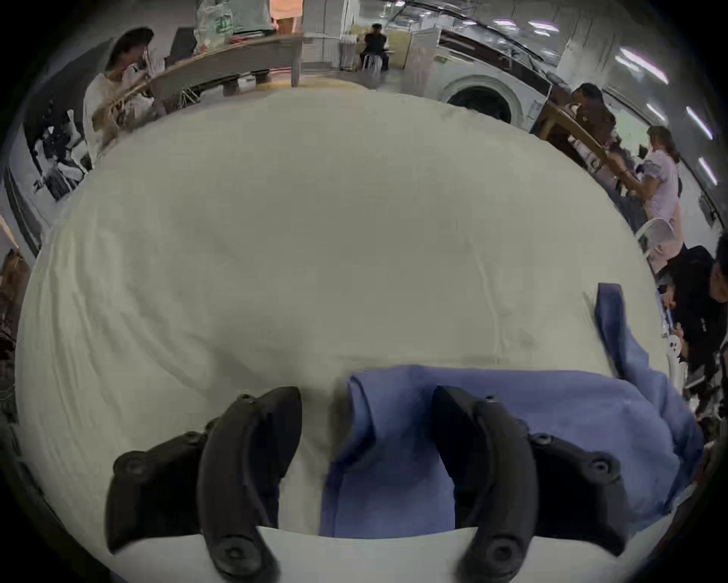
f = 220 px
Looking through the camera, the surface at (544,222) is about 7.7 inches away.
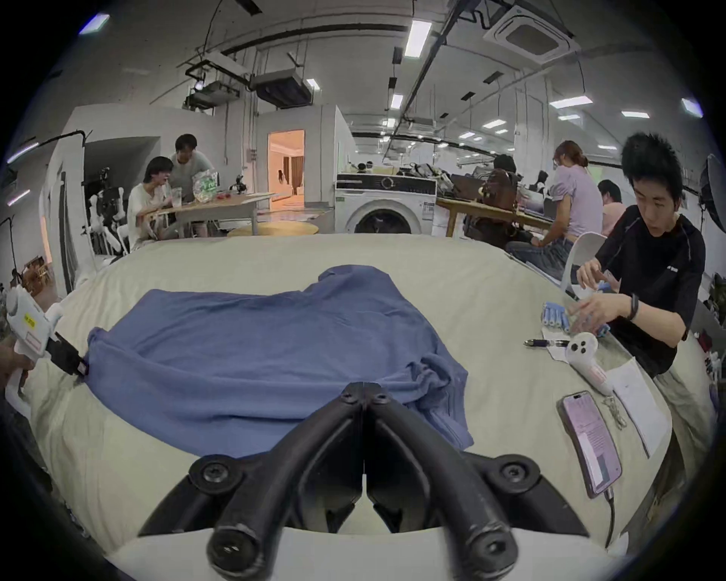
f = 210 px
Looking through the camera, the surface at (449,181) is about 50.7 inches away.
